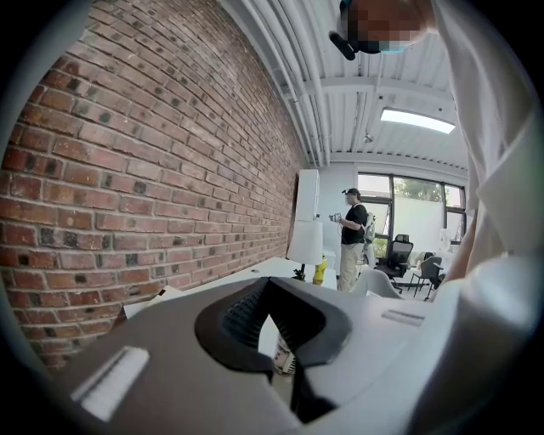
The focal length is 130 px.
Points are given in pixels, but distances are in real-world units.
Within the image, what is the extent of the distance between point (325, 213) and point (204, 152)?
2882 mm

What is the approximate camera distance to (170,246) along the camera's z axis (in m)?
0.415

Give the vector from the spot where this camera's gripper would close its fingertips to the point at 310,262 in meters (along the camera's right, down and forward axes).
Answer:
(0.153, 0.134, 0.379)

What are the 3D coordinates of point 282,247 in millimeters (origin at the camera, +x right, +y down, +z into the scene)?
(155, 419, 1659)

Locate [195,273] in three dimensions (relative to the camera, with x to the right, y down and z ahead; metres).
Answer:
(-0.355, 0.269, 0.522)

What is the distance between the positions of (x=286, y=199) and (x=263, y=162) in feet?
2.344

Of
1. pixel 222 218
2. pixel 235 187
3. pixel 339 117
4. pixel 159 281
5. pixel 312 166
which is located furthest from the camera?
pixel 312 166

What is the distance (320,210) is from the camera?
294.8 centimetres

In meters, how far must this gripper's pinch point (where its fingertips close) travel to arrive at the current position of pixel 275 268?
0.936

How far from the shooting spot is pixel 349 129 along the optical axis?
6.594ft

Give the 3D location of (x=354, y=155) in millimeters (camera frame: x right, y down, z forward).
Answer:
(2090, -1521, 2682)

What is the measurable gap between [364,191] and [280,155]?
2859 millimetres

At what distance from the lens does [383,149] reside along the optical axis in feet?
7.498

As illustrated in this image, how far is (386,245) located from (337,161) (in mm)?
2567

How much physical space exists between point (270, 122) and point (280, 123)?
30.0 centimetres

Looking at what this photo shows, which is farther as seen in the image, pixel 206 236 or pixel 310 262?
pixel 206 236

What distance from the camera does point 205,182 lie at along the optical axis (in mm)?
540

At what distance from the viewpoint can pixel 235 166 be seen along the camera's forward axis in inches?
27.80

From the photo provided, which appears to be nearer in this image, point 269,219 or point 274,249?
point 269,219

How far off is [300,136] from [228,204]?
202.2cm

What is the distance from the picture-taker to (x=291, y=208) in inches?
74.34

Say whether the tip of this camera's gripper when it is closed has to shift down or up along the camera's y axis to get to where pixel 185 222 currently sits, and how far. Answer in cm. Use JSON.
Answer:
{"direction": "up", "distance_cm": 2.8}

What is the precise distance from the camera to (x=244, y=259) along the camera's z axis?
88.6 centimetres

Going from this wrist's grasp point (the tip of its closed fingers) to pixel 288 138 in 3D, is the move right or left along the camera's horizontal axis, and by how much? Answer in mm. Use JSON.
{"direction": "right", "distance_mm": 220}

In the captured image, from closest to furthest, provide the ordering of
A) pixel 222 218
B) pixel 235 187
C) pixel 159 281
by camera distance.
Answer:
1. pixel 159 281
2. pixel 222 218
3. pixel 235 187

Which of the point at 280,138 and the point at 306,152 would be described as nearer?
the point at 280,138

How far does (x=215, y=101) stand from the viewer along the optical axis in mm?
489
